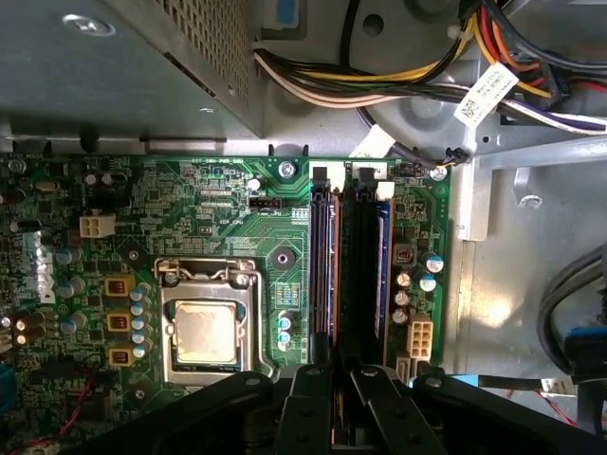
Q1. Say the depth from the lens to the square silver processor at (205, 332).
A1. Approximately 18.7cm

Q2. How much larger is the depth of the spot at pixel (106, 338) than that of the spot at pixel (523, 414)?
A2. Approximately 10.8cm

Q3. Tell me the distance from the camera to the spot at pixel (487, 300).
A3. Approximately 20.4cm

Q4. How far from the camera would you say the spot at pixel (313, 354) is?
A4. Approximately 14.8cm

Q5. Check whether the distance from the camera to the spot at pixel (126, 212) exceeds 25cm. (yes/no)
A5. No

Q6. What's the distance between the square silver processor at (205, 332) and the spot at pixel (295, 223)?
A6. Approximately 7.1cm

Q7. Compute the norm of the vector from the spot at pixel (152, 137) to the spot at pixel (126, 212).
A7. Approximately 3.9cm

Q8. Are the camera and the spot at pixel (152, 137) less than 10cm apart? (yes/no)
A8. No

